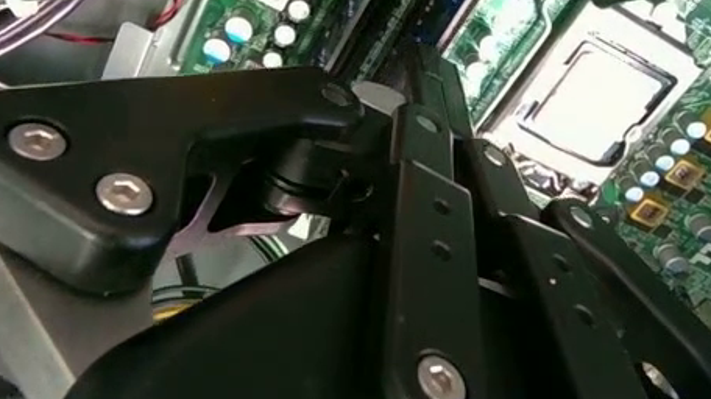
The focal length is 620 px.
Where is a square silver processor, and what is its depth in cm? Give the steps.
Pixel: (597, 88)
Edges: (539, 163), (648, 25)
Size in the image = √((648 - 539)² + (163 - 25)²) = 176 px
Real size ≈ 5.4 cm
Distance = focal length · real size / size in the image = 620 · 5.4 / 176 = 19.0 cm
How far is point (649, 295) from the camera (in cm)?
10.8
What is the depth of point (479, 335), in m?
0.074
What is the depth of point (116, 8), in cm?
19.4
